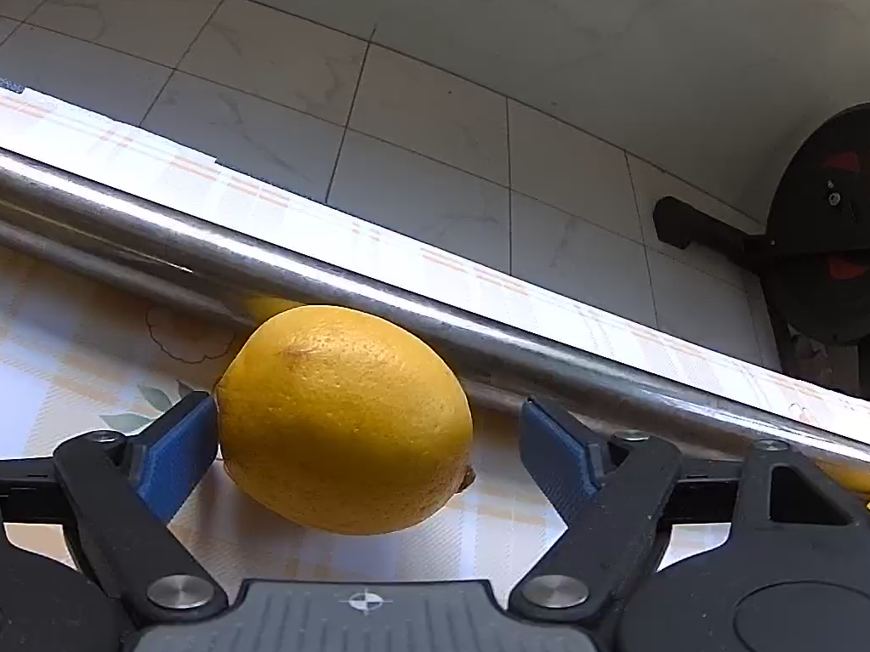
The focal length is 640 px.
Q: In a photo editor, should I drag the large yellow citrus fruit @ (x=344, y=422) left or right to bring it horizontally closer to the long steel pole @ (x=116, y=237)?
A: right
B: left
A: B: left
Q: Relative to the long steel pole @ (x=116, y=237), is the camera's pointing error a leftward one?
A: yes
B: no
A: B: no
Q: With y measured upward from the image's bottom edge, is the y of the long steel pole @ (x=116, y=237) less than the y of the large yellow citrus fruit @ (x=344, y=422)?
A: no
B: yes
A: A: no
